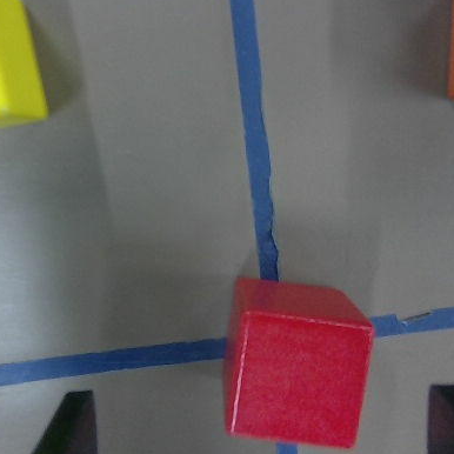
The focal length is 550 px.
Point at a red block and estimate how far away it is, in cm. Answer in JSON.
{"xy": [299, 338], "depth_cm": 19.6}
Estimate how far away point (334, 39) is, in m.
0.23
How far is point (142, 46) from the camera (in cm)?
22.5
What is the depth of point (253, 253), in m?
0.24
